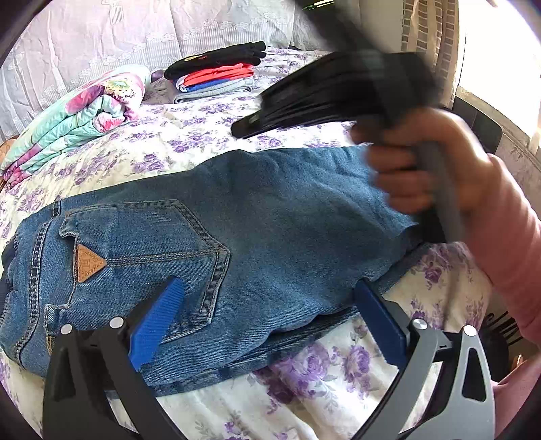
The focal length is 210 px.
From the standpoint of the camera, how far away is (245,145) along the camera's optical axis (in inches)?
10.17

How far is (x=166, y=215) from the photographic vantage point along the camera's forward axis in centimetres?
13.1

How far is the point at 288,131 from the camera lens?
0.974 feet

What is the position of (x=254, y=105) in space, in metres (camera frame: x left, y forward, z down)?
(0.029, 0.383, -0.243)

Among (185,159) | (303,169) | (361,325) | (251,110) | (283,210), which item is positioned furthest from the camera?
(251,110)

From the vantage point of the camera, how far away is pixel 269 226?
0.475 feet

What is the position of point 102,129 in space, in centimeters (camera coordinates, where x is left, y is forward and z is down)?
(32.0, 27.4, -18.0)

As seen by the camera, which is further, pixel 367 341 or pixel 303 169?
pixel 303 169

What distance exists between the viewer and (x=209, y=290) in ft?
0.338

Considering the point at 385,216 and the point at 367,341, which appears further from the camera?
the point at 385,216

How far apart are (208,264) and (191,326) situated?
38 mm

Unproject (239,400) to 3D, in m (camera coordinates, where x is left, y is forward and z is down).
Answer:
(0.014, 0.073, 0.086)

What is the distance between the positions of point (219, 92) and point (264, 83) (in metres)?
0.187

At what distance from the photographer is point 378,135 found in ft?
0.351

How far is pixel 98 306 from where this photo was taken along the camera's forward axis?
0.076 meters

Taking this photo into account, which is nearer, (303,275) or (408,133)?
(408,133)

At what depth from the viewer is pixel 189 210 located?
0.462 ft

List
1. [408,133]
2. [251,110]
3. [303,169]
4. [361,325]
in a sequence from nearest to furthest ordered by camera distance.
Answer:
[408,133]
[361,325]
[303,169]
[251,110]

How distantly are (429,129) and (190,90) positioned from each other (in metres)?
0.512

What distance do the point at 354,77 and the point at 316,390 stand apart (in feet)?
0.518

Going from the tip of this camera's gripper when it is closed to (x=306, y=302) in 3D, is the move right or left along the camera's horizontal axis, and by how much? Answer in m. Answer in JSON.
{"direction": "right", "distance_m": 0.020}

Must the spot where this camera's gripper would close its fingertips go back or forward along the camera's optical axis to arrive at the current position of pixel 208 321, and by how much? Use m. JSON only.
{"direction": "back", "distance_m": 0.040}

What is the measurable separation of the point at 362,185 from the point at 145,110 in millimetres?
474

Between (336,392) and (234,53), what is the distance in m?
0.636

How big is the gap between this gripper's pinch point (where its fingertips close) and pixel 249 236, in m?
0.029

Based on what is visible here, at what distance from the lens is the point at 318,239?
5.58 inches

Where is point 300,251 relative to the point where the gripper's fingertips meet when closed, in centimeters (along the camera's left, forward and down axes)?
(-2.1, 0.2, -1.6)
